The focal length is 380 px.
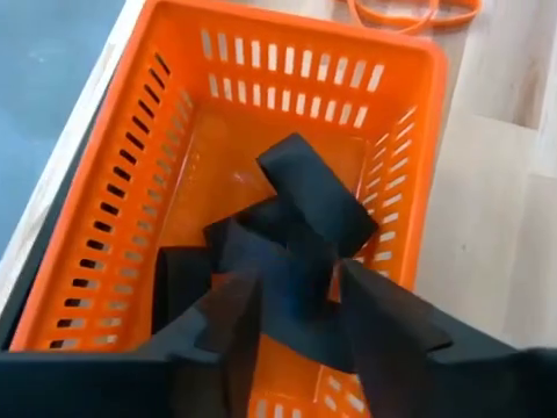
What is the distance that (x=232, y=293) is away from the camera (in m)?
0.081

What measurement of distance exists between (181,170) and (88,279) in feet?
0.220

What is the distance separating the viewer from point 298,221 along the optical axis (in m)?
0.144

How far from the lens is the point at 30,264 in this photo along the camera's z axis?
163mm

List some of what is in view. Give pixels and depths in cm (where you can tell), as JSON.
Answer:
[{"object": "black rubber band", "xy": [303, 233]}, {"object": "orange basket", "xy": [130, 209], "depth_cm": 14.5}]

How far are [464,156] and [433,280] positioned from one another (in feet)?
0.202

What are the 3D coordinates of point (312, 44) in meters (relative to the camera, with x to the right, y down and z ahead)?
(0.013, -0.062, 0.142)

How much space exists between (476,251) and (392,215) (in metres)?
0.063

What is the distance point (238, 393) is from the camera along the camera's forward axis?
70 mm

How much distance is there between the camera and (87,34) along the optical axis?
0.839 m

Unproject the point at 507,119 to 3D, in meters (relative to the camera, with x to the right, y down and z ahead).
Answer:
(0.111, -0.044, 0.184)

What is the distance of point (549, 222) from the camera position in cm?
17.2

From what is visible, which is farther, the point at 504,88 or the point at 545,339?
the point at 504,88

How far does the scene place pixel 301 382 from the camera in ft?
0.512

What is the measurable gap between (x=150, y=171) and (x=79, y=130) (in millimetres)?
56

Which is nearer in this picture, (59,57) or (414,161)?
(414,161)

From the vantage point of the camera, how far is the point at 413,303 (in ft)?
0.250

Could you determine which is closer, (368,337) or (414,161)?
(368,337)
